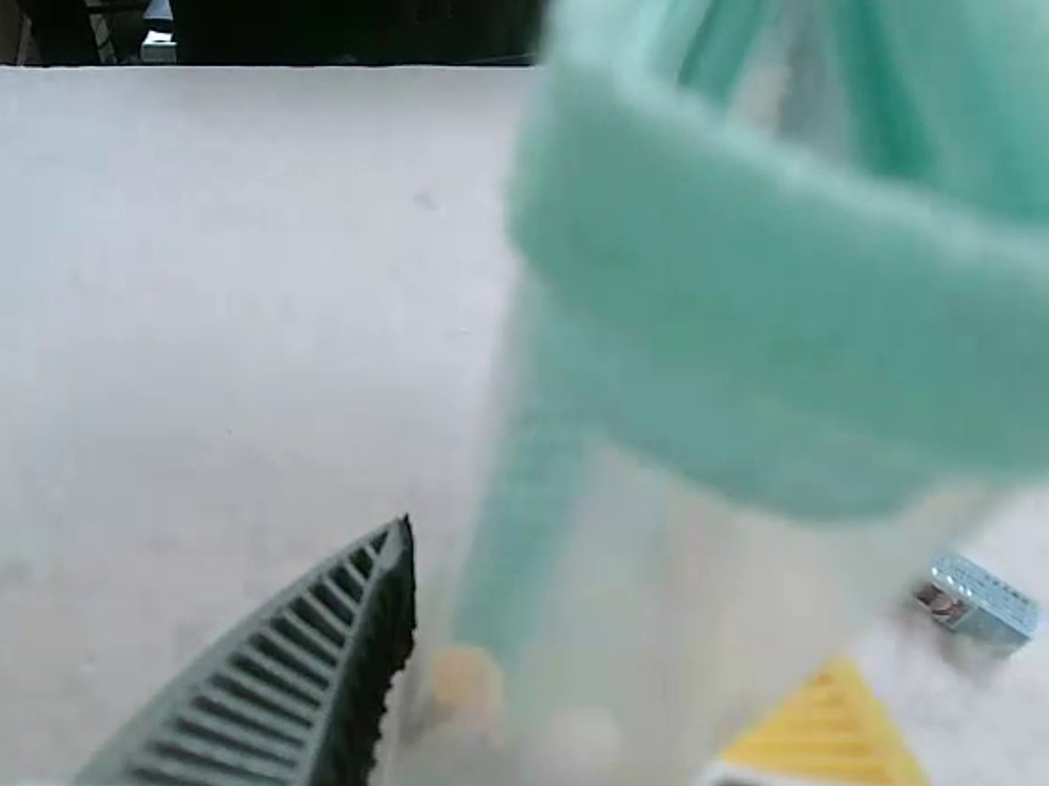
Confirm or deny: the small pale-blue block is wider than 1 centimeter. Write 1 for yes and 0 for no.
1

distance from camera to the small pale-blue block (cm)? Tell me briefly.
Around 25.2 centimeters.

